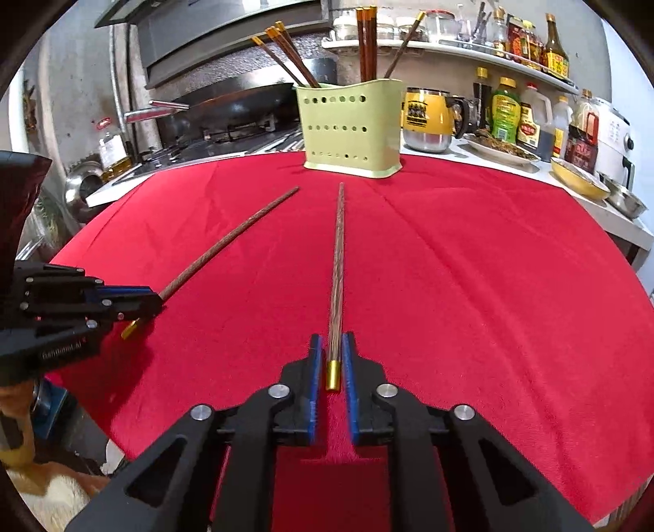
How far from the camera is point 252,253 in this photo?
7.97 inches

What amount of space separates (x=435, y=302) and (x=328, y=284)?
72 mm

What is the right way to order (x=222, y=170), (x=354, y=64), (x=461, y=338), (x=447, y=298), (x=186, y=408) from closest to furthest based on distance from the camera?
1. (x=186, y=408)
2. (x=461, y=338)
3. (x=447, y=298)
4. (x=222, y=170)
5. (x=354, y=64)

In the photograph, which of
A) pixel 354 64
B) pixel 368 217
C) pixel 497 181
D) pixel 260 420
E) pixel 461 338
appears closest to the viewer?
pixel 260 420

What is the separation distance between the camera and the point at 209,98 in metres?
0.75

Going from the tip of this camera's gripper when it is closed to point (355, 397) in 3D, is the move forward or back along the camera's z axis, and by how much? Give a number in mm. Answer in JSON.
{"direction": "back", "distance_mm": 54}

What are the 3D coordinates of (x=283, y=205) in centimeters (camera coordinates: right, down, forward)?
(-5.1, -8.2, 26.5)

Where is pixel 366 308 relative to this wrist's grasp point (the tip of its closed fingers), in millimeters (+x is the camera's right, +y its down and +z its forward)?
(21, -19, 23)

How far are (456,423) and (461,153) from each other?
552 mm

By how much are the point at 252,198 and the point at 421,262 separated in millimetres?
215

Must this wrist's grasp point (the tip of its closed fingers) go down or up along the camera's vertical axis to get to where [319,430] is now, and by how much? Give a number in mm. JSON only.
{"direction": "down", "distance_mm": 32}

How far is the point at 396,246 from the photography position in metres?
0.20

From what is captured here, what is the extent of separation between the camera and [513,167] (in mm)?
387

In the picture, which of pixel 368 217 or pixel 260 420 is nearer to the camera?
pixel 260 420

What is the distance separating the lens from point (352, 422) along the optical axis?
6.6 cm

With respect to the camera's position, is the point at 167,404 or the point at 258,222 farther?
the point at 258,222

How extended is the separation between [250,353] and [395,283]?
102 millimetres

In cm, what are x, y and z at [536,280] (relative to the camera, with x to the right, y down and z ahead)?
(16.7, 0.0, 15.4)

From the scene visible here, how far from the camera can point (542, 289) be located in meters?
0.15

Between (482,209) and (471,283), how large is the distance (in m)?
0.13

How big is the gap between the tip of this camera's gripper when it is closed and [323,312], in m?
0.03

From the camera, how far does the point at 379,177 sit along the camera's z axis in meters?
0.31

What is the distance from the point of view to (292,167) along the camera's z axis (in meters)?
0.37

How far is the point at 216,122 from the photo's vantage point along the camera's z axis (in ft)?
1.79

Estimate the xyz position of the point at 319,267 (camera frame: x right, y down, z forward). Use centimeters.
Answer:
(-0.8, -0.9, 18.3)

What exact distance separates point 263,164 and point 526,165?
22.31 inches

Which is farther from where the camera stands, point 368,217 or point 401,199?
point 401,199
